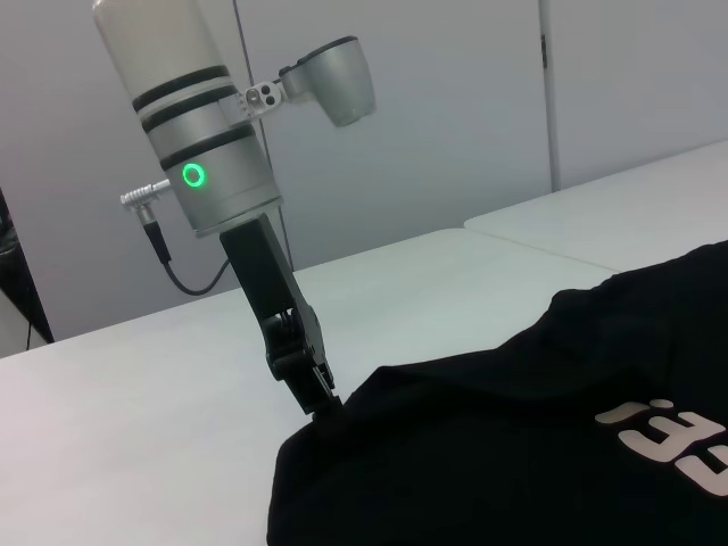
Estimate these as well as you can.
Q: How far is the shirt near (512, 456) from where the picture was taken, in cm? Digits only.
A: 40.3
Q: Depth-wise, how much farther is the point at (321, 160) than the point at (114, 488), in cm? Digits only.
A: 43.3
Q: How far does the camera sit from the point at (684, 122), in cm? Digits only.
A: 106.6
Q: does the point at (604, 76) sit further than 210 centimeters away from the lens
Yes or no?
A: No.
